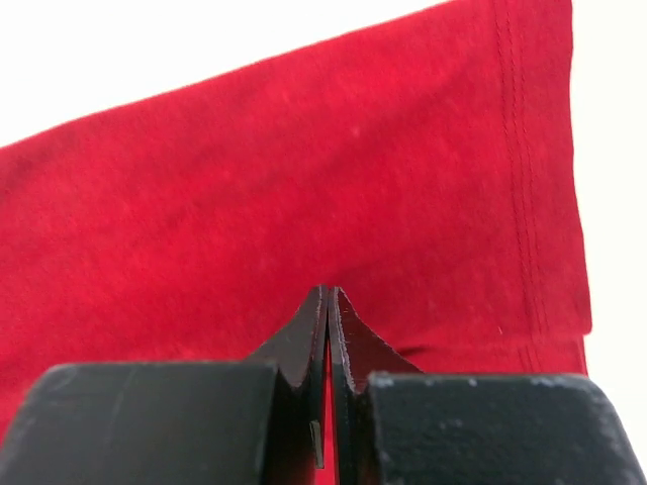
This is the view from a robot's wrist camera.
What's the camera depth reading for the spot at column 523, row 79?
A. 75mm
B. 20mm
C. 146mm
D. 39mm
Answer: C.
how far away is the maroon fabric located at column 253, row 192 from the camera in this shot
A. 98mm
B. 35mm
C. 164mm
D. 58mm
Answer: C.
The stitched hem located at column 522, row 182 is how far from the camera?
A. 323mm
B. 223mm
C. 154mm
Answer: C.
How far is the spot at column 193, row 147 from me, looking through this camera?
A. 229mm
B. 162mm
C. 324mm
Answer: B.
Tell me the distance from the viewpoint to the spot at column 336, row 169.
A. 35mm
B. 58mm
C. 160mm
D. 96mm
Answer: C.
